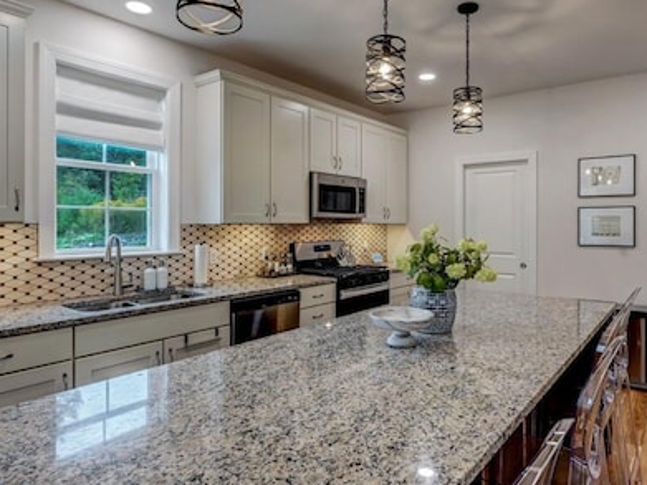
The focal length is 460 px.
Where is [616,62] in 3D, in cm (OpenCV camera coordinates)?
(244, -150, 362)

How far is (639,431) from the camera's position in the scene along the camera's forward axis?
9.73 feet

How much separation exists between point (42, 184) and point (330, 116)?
2410mm

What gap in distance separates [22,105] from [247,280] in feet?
6.41

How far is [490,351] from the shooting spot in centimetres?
169

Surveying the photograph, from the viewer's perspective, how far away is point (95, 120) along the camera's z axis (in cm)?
319

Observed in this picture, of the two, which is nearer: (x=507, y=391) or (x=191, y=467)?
(x=191, y=467)

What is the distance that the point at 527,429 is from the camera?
1.81 metres

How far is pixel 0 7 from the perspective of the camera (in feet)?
7.97

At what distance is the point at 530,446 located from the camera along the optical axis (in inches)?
74.4

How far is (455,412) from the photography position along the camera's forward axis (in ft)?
3.74

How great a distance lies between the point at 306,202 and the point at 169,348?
183 cm

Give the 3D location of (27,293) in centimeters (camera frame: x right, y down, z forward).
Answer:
(-168, 29, 283)

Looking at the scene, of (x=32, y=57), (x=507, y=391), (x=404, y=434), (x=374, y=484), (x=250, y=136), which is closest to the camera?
(x=374, y=484)

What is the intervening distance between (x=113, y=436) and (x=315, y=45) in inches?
125

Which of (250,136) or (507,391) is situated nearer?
(507,391)

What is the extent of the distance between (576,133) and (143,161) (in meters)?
3.81

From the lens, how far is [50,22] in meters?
2.92

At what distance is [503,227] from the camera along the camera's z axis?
473cm

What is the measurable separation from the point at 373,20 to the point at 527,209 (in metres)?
2.55

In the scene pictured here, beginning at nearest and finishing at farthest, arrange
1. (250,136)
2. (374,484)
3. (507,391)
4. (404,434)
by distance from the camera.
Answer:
(374,484) < (404,434) < (507,391) < (250,136)

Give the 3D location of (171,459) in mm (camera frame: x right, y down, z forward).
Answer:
(-301, 437, 970)

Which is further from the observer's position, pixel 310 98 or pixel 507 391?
pixel 310 98
